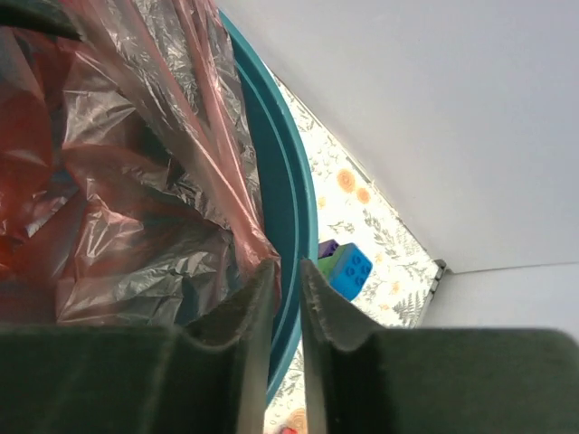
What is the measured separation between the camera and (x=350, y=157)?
588 mm

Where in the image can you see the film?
(136, 181)

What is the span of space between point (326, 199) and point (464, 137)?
0.207 m

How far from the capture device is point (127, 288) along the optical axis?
15.8 centimetres

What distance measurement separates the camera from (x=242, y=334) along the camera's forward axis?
0.241 ft

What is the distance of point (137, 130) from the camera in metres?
0.171

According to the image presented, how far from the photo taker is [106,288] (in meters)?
0.156

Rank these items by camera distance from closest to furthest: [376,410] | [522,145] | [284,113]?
[376,410] → [284,113] → [522,145]

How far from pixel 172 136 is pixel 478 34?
38.3 centimetres

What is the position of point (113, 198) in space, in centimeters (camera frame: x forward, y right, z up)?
(17.0, -8.5, 1.1)

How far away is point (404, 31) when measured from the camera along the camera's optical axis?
1.367ft

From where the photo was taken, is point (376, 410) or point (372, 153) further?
point (372, 153)

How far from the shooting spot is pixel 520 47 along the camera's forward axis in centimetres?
36.9

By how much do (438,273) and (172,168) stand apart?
2.041 feet

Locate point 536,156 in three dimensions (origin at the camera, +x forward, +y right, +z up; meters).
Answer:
(0.441, 0.309, 0.081)

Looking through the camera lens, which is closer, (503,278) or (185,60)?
(185,60)

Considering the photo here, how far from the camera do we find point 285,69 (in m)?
0.538

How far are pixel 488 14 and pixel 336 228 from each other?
1.042 ft
